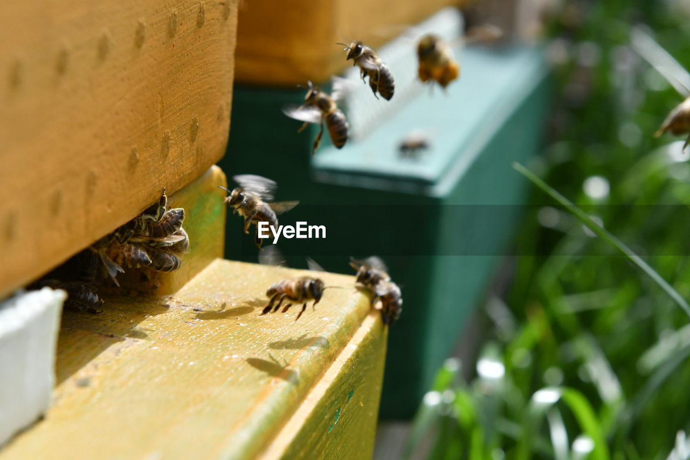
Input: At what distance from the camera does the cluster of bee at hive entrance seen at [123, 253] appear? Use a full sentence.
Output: The distance from the camera to the cluster of bee at hive entrance seen at [123, 253] is 257 millimeters.
